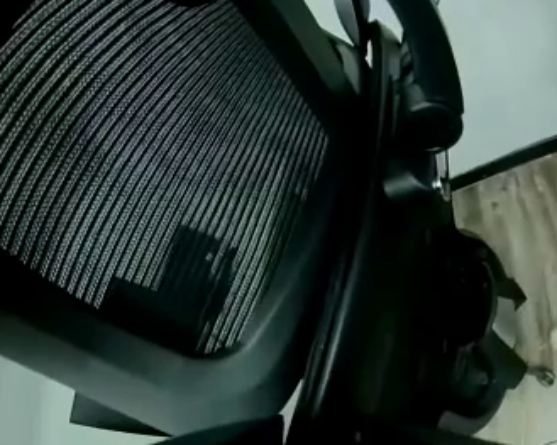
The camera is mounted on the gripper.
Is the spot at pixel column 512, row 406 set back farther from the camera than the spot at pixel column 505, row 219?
No.

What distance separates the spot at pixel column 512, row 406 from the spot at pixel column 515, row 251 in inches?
I'd say 23 inches.

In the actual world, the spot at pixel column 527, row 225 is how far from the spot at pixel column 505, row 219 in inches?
Somewhere around 4 inches.

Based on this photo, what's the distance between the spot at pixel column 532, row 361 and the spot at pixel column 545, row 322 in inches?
I get 6 inches.

